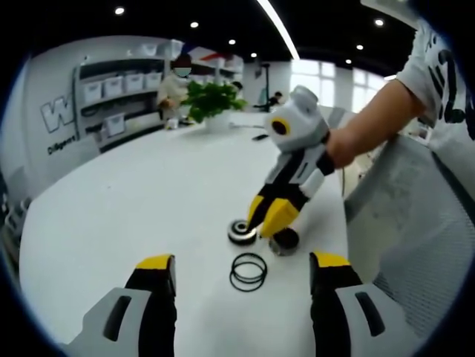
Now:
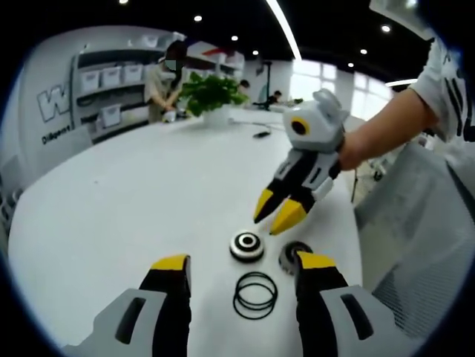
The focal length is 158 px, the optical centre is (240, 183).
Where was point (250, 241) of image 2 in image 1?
[243, 227]
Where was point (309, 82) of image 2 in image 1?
[309, 81]
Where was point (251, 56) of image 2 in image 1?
[249, 59]
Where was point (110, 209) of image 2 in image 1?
[124, 209]
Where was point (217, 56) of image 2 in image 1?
[216, 61]
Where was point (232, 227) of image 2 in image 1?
[231, 218]
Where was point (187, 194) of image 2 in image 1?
[192, 193]
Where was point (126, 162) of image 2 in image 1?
[135, 168]
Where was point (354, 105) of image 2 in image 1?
[354, 101]
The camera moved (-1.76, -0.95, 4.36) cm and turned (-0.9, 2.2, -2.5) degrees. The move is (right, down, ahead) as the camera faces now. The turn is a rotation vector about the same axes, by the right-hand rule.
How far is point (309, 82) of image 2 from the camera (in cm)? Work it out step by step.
In image 1: (309, 81)
Lens distortion: too large to triangulate
Estimated depth ≈ 372.6 cm
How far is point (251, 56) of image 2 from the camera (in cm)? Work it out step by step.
In image 1: (249, 59)
Lens distortion: too large to triangulate
Estimated depth ≈ 385.6 cm
